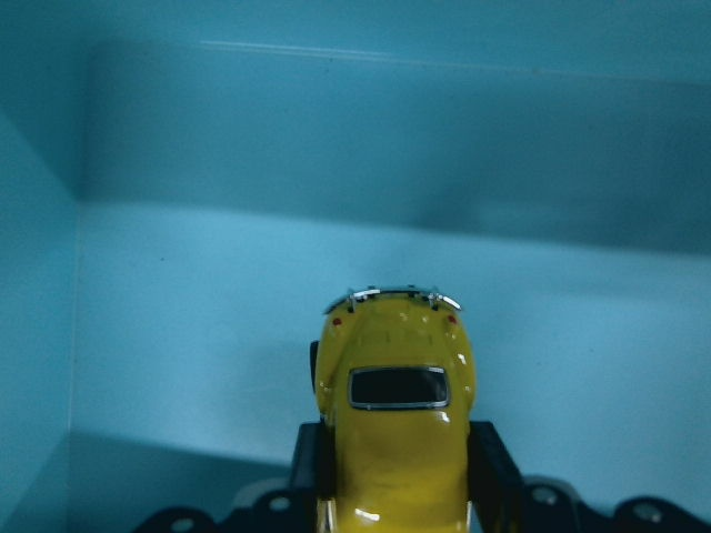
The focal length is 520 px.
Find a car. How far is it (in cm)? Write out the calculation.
Location: (393, 376)
Edges: (319, 409), (470, 409)
Span in the image = 470 - 319 = 151 px
True span ≈ 4.1 cm
Distance from the camera = focal length × true span / span in the image = 520 × 4.1 / 151 = 14.1 cm
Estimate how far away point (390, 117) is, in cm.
18.6
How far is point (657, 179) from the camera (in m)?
0.180
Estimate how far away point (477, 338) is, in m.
0.194
